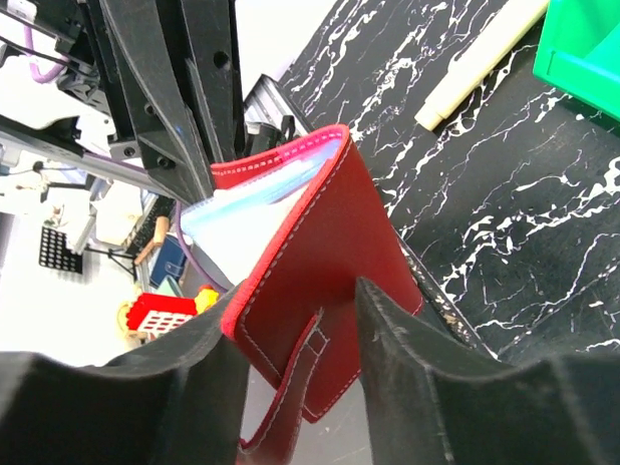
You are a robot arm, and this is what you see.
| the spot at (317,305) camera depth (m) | 0.13 |
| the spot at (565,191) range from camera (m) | 0.34 |
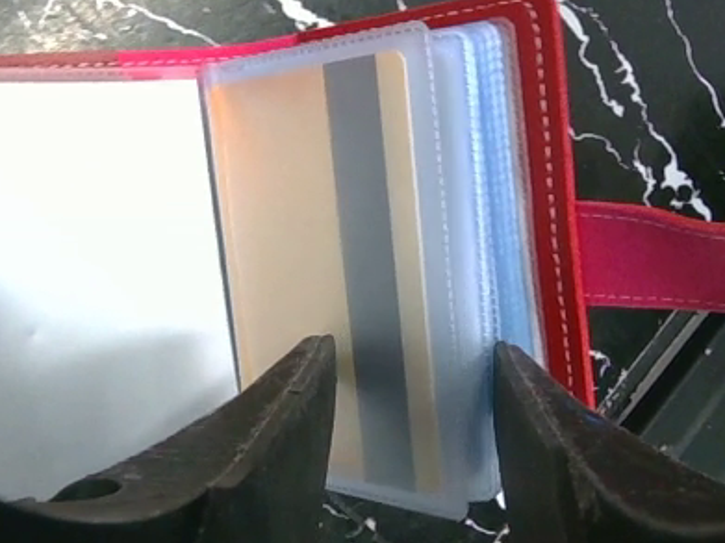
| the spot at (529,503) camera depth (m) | 0.11 |
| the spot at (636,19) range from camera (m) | 0.22 |
